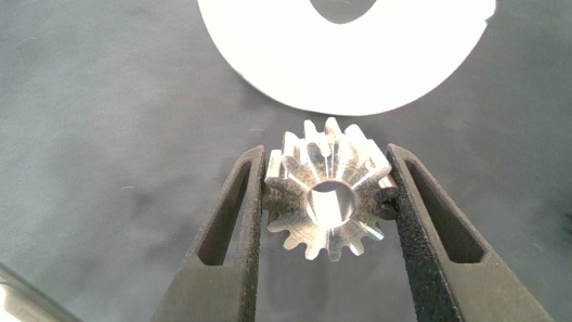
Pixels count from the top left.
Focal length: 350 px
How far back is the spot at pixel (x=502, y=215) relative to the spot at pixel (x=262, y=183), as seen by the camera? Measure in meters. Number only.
0.09

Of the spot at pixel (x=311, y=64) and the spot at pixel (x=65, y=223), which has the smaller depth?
spot at pixel (x=311, y=64)

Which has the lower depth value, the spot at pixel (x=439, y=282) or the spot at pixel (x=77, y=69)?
spot at pixel (x=439, y=282)

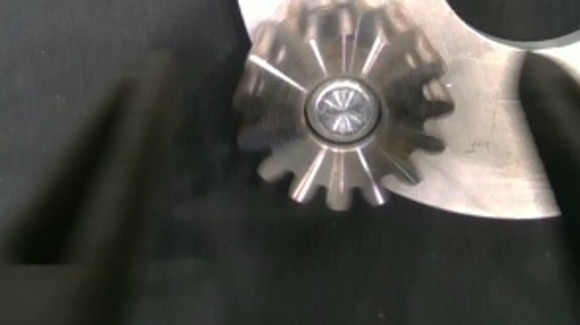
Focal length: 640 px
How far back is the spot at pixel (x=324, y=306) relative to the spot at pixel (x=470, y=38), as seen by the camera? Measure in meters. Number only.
0.04

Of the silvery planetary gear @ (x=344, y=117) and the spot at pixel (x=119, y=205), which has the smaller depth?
spot at pixel (x=119, y=205)

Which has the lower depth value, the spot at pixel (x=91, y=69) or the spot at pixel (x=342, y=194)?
spot at pixel (x=342, y=194)

